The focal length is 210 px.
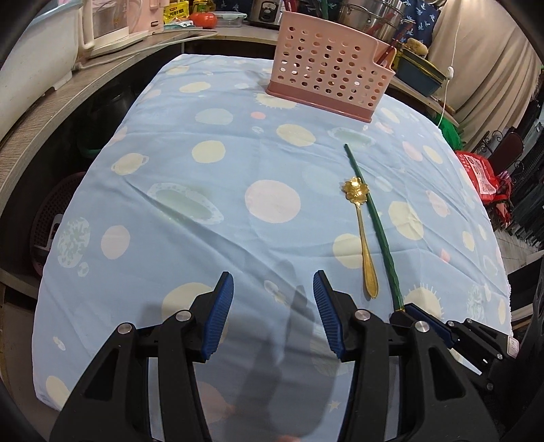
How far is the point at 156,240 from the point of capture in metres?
0.142

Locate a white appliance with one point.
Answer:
(108, 24)

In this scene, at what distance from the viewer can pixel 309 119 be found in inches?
10.28

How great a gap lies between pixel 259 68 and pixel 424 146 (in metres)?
0.370

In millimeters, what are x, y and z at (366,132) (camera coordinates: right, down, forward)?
(143, -134, 275)

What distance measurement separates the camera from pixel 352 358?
64mm

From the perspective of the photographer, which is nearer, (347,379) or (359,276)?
(347,379)

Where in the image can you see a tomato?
(202, 18)

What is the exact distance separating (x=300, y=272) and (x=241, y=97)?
0.843ft

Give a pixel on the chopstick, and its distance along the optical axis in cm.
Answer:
[374,221], 18.7 cm

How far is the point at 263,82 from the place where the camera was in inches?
12.15

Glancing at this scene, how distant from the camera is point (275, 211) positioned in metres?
0.173

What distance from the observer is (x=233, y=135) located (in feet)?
0.707

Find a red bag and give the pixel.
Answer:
(479,173)

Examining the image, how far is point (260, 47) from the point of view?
486mm

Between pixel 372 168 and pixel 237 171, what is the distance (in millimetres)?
161

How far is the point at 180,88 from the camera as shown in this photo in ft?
0.876

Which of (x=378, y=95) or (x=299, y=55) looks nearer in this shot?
(x=299, y=55)

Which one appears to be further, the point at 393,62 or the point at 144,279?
the point at 393,62

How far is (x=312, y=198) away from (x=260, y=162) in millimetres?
62

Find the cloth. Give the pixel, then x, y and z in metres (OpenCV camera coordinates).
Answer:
(237, 211), at (-0.028, -0.008, 0.167)

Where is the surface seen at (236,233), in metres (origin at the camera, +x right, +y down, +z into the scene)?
(-0.027, 0.010, 0.156)
